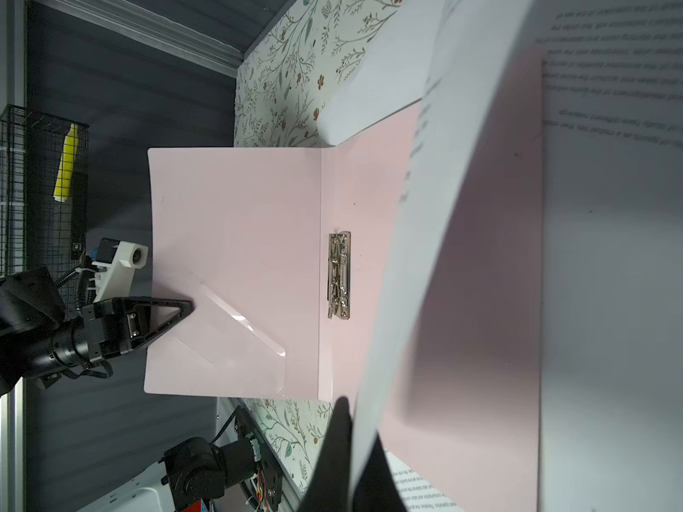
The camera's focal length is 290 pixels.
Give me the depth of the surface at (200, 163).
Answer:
Estimated at 15.0 in.
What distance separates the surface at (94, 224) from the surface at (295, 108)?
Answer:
~19.8 in
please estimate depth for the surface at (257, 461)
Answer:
Maybe 21.2 in.
